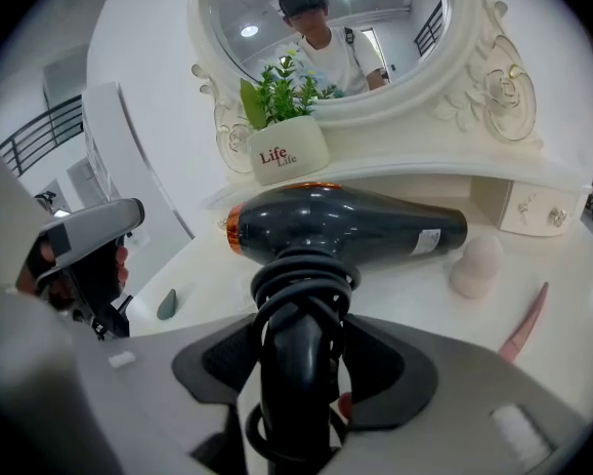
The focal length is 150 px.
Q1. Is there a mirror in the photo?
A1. Yes, there is a mirror in a white frame.

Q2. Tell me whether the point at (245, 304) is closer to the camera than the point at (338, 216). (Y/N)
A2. N

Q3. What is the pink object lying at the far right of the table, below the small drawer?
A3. It is a slim, pointed pink tool that looks like tweezers.

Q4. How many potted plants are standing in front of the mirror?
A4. There is one potted plant.

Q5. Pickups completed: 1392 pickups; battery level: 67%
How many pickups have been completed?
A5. 1392 pickups

